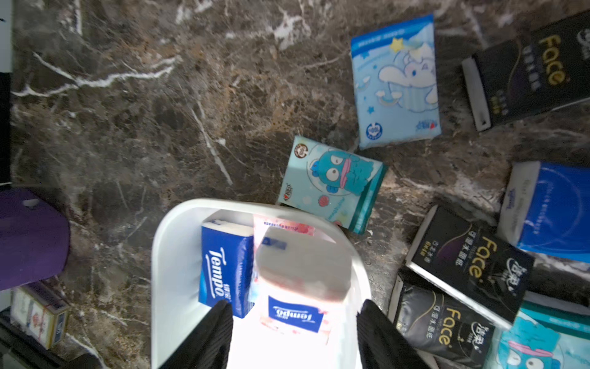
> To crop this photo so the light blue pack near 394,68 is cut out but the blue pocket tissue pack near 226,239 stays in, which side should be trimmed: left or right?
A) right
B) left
A) right
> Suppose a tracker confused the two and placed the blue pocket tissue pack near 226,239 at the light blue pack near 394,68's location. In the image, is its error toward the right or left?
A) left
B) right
B) right
